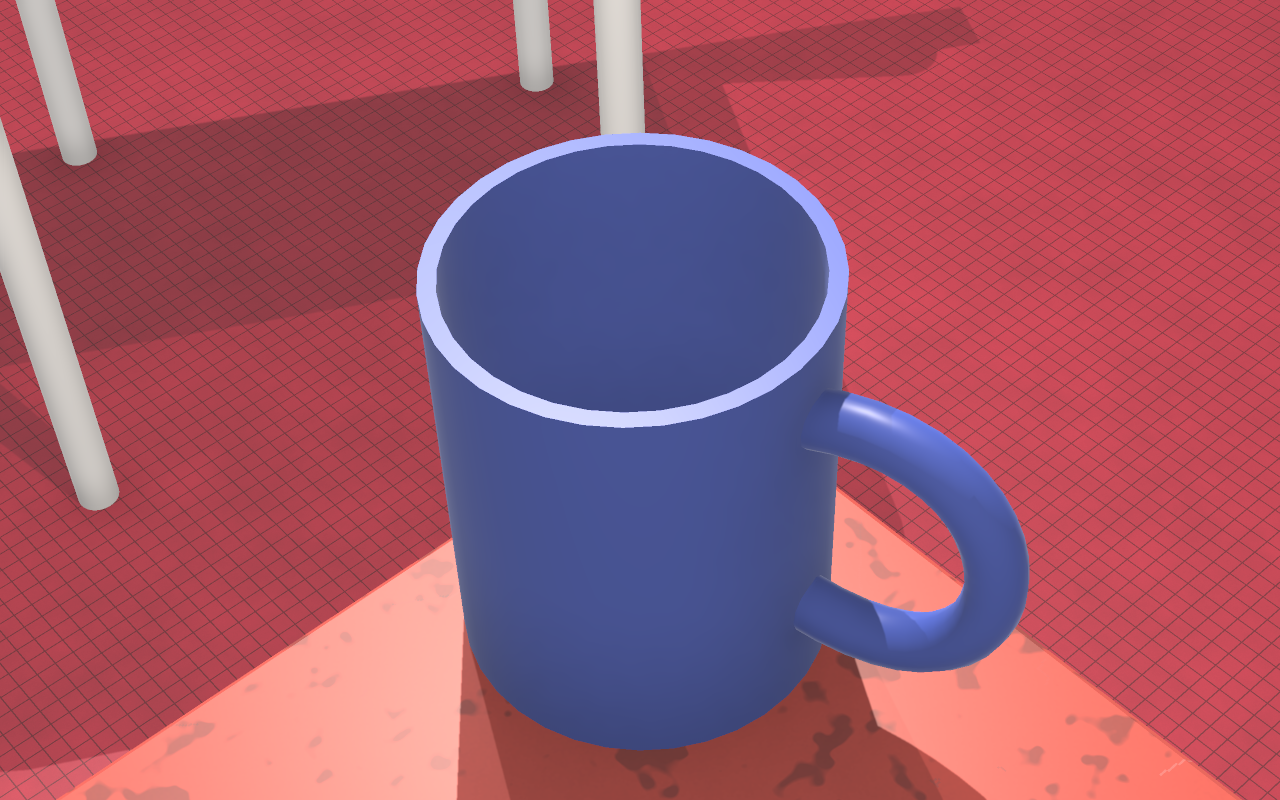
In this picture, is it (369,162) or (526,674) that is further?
(369,162)

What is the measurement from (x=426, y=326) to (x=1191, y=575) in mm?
1125

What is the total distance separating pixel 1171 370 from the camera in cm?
148.6

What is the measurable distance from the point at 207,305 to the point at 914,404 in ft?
1.753

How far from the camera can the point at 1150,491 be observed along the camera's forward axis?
140.8cm

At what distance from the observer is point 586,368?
14.71 inches

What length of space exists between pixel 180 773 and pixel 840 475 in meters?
1.095

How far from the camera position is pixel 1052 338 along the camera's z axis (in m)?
1.512

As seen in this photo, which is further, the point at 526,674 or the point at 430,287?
the point at 526,674

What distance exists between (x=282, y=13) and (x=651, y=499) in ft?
5.202

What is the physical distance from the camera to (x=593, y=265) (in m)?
0.356

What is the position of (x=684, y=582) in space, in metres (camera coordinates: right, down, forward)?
(0.007, 0.028, 0.321)

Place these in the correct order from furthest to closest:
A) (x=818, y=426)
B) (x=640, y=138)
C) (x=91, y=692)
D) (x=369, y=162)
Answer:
(x=369, y=162) → (x=91, y=692) → (x=640, y=138) → (x=818, y=426)

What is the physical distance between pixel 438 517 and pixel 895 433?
1.122 m

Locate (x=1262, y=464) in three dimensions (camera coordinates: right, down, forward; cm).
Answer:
(42.7, 4.4, 142.2)

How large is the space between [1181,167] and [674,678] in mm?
1388

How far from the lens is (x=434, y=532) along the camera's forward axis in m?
1.401

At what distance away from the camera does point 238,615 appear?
1.357m

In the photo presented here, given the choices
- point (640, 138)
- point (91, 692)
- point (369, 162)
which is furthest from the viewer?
point (369, 162)

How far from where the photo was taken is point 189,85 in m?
1.752

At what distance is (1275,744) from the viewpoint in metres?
1.265

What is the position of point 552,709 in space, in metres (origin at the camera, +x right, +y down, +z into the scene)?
(-0.015, 0.052, 0.351)
